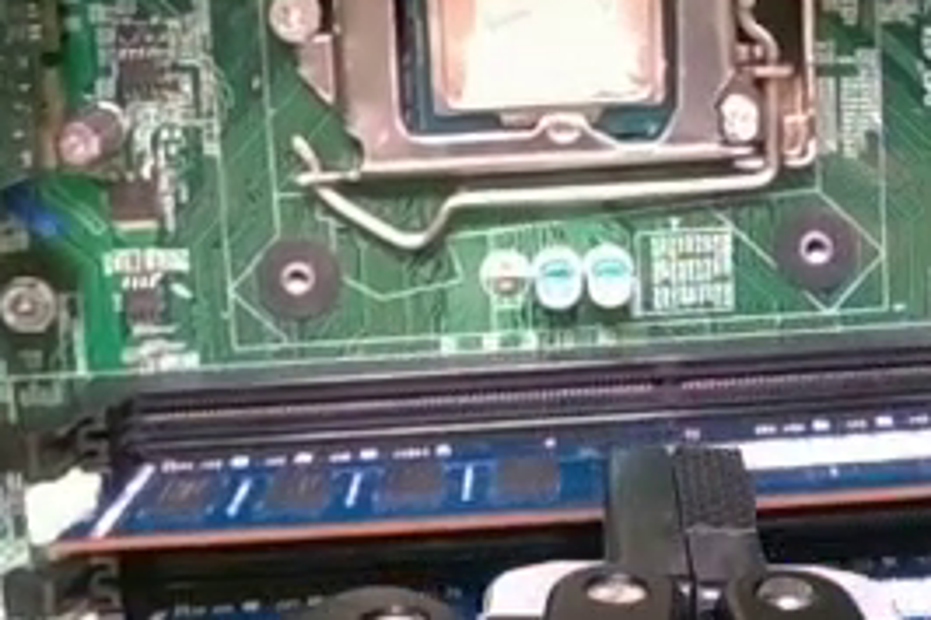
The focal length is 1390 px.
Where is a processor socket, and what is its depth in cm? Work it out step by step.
Position in the image: (572, 12)
Opposite edges: (298, 56), (811, 11)
Size in the image = √((811 - 298)² + (56 - 11)²) = 515 px
Actual size ≈ 7.3 cm
Depth = focal length · actual size / size in the image = 1390 · 7.3 / 515 = 19.7 cm
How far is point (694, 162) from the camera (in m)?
0.20
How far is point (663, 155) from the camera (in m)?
0.20
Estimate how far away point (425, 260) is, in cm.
20.0
